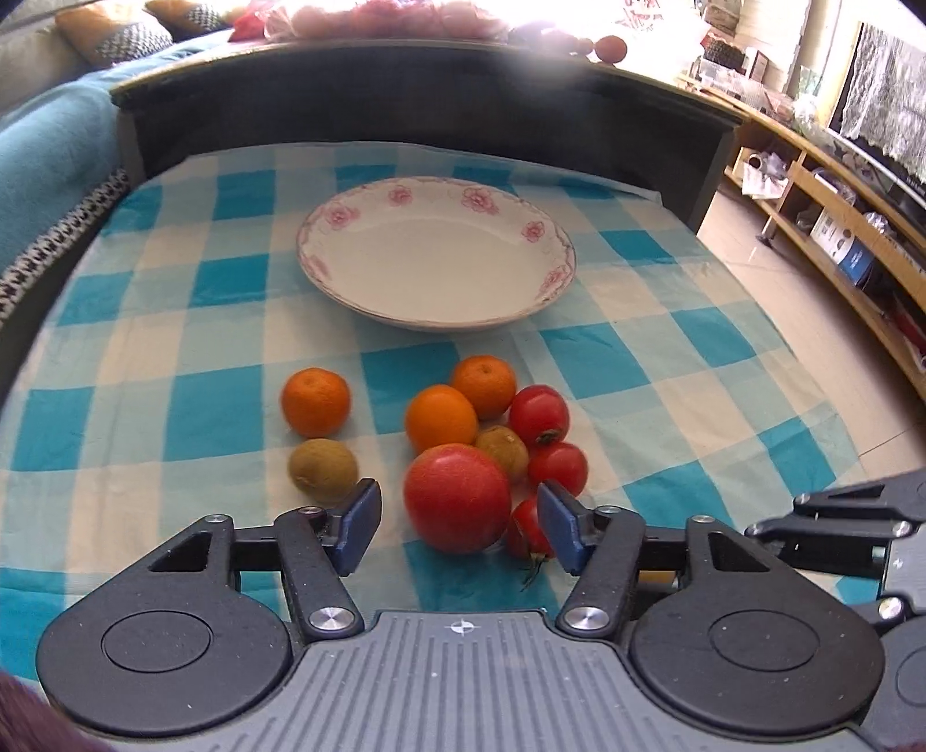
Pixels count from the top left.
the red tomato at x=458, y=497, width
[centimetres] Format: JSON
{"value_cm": 3.8}

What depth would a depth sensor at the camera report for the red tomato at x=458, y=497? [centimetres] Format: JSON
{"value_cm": 14.5}

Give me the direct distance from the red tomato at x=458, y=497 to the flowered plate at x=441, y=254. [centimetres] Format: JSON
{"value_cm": 20.8}

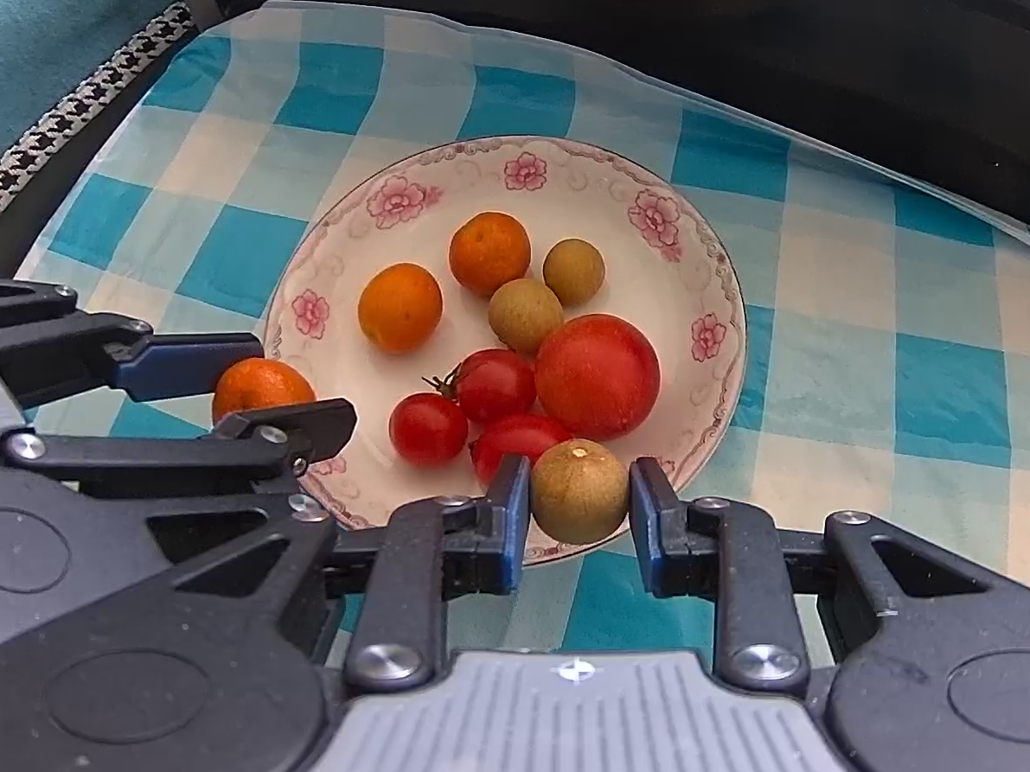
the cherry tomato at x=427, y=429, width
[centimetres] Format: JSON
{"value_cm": 2.8}

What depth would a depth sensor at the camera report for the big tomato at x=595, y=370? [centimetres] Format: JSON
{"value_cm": 21.4}

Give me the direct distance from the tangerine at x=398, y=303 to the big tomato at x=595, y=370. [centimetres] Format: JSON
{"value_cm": 8.2}

